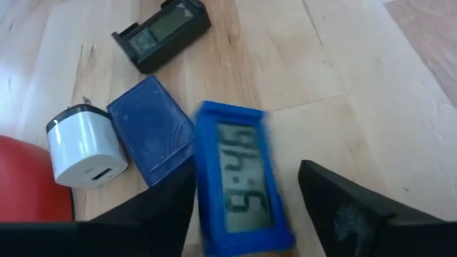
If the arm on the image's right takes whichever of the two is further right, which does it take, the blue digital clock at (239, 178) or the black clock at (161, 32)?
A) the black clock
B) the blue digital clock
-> B
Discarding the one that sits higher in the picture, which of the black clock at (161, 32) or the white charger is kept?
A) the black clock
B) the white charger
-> B
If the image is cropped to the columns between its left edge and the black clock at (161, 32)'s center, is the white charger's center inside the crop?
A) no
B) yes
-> B
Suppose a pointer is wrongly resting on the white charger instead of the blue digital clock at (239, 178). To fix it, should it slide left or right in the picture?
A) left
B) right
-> B
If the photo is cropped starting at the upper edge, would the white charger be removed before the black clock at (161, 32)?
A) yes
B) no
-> B
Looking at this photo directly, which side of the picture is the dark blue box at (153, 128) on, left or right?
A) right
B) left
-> B
